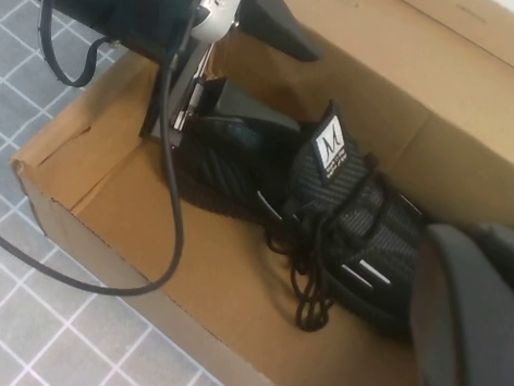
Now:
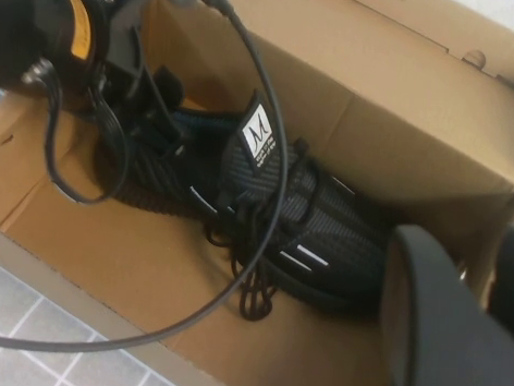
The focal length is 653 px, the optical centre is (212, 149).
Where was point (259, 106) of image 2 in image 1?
[334, 117]
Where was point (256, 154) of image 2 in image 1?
[327, 164]
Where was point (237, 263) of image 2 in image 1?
[297, 272]
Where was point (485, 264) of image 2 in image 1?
on the gripper
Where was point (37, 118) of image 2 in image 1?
[115, 111]
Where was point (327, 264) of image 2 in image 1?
[389, 282]
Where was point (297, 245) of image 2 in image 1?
[360, 260]
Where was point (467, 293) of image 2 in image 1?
on the gripper
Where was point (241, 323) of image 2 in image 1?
[295, 332]
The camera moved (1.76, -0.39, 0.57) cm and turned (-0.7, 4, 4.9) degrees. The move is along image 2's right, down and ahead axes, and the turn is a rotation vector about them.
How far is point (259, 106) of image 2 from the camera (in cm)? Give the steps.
Match in image 1: (334, 117)
Lens distortion: small
Corrected for the turn = (334, 117) rotated by (0.7, -4, -4.9) degrees = (284, 101)
Shift in x = 284 - 259 = 25 px
Pixels from centre = 284 - 212 = 72 px
Depth = (focal length * move right - pixels from centre * move ahead) / shift = (653 * 1.76 - 72 * 0.57) / 25 = (1149.28 - 41.04) / 25 = 1108.24 / 25 = 44.3 cm
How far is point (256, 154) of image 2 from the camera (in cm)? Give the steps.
Match in image 1: (327, 164)
Lens distortion: small
Corrected for the turn = (327, 164) rotated by (0.7, -4, -4.9) degrees = (281, 148)
Shift in x = 281 - 256 = 25 px
Pixels from centre = 281 - 212 = 69 px
Depth = (focal length * move right - pixels from centre * move ahead) / shift = (653 * 1.76 - 69 * 0.57) / 25 = (1149.28 - 39.33) / 25 = 1109.95 / 25 = 44.4 cm
